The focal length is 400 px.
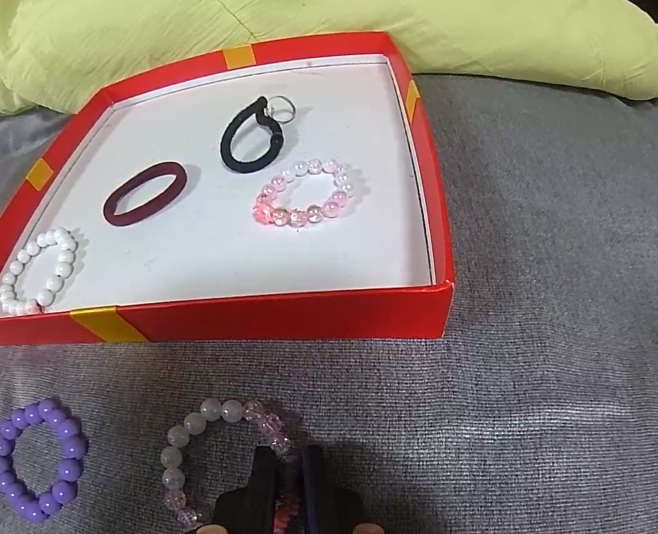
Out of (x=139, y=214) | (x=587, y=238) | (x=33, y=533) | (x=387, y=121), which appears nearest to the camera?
(x=33, y=533)

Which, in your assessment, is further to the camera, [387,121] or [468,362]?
[387,121]

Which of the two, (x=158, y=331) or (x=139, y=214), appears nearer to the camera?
(x=158, y=331)

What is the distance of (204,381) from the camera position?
5.38 inches

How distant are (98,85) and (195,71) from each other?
11.3 cm

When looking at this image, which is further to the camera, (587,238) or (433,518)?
(587,238)

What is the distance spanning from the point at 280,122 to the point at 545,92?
0.749 feet

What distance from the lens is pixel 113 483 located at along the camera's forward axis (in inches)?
4.42

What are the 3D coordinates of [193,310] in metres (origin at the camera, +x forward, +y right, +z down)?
(0.129, -0.046, 0.014)

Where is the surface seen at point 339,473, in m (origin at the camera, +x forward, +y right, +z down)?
(0.111, 0.004, 0.064)

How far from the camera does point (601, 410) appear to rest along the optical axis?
0.114 m

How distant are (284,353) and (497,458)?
8.4 cm

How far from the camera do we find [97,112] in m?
0.307

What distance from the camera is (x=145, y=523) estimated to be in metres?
0.102

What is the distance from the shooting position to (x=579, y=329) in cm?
13.7

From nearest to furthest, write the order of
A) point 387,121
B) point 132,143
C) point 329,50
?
point 387,121 → point 132,143 → point 329,50

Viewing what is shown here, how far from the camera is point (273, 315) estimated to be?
0.429ft

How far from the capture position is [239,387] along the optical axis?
134 millimetres

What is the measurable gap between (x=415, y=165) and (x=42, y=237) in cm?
22.7

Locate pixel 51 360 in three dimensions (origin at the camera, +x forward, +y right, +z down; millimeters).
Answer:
(152, -133, 39)

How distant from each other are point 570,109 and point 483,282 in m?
0.225

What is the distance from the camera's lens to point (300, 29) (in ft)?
0.969

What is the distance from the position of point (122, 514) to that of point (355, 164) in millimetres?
192
